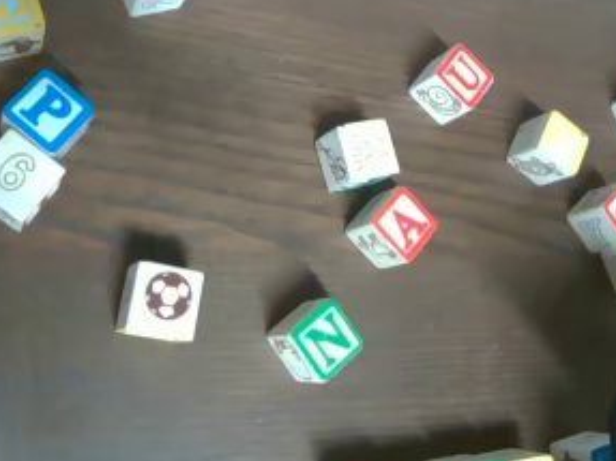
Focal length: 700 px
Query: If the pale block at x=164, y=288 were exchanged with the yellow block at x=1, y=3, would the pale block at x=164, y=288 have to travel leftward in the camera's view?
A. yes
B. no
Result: A
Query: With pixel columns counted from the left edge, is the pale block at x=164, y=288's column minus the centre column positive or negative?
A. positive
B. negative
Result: B
